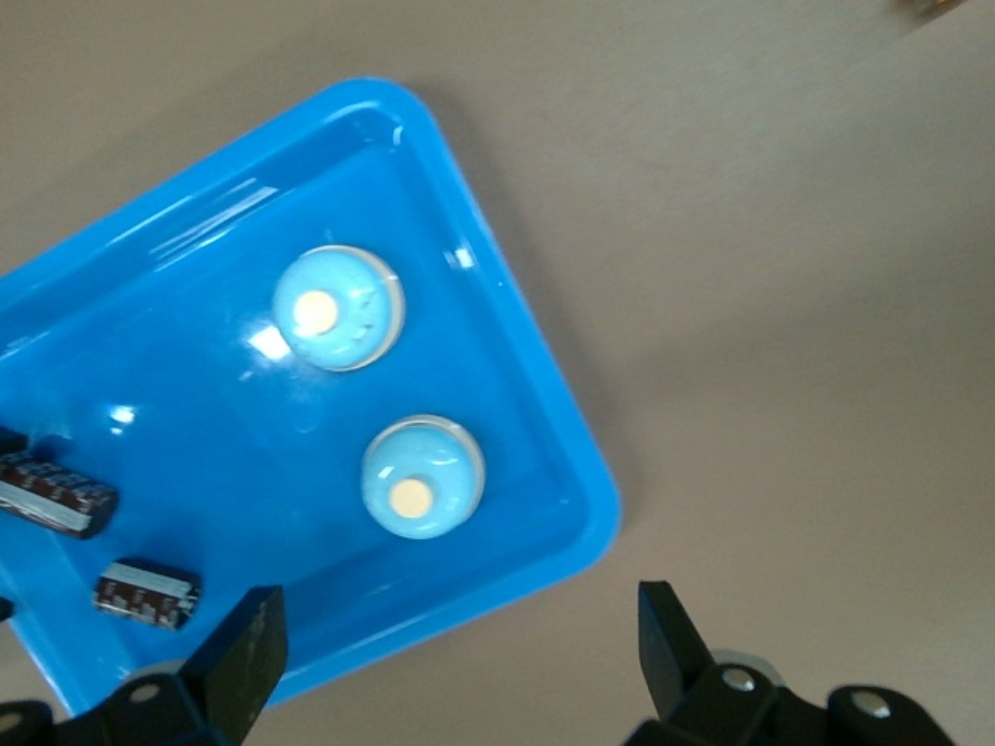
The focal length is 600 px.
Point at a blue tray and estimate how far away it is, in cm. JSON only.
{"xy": [140, 376], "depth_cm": 33.1}
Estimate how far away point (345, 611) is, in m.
0.34
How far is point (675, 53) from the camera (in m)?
0.29
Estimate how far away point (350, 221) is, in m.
0.31
